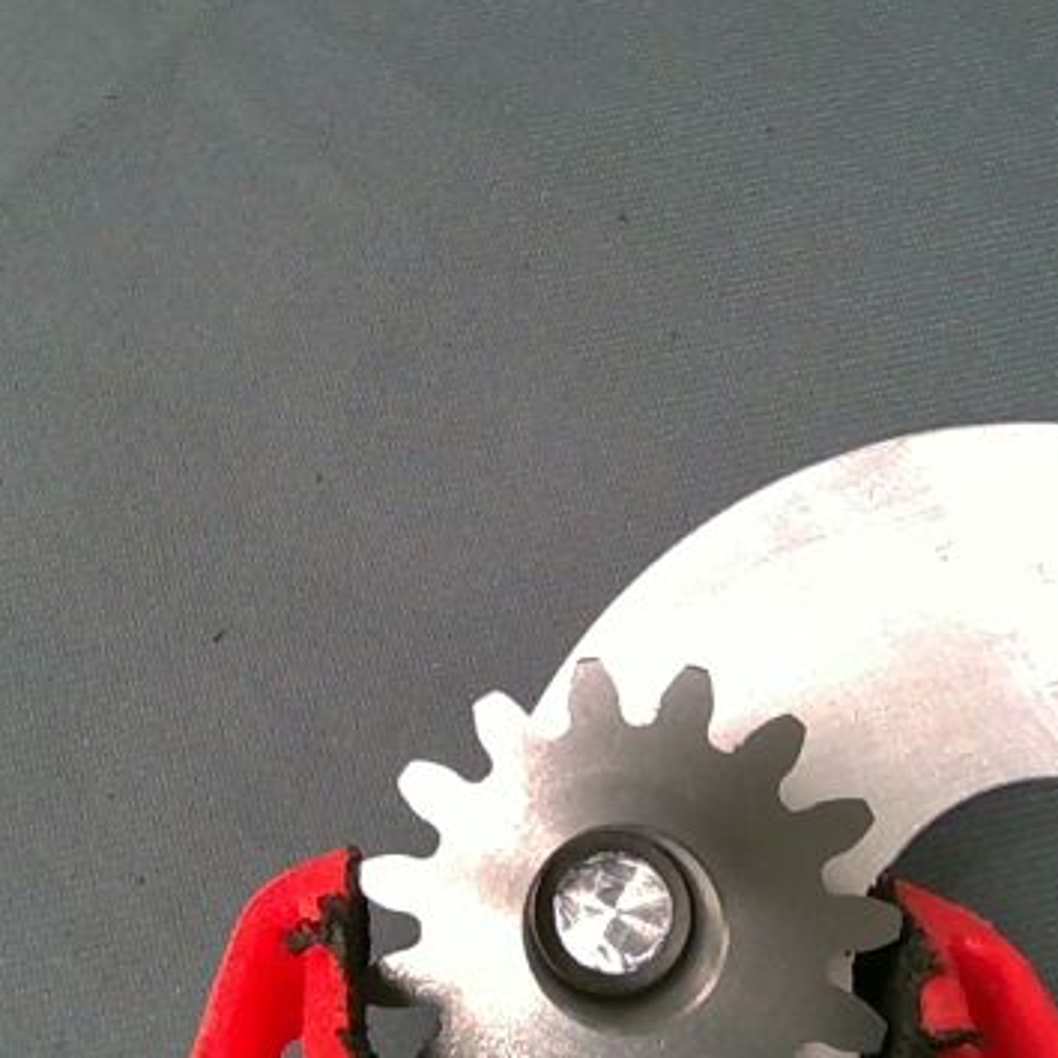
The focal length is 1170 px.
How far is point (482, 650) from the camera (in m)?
0.141
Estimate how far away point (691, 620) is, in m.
0.132
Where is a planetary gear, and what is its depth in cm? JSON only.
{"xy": [629, 933], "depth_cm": 8.6}
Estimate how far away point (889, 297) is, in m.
0.150
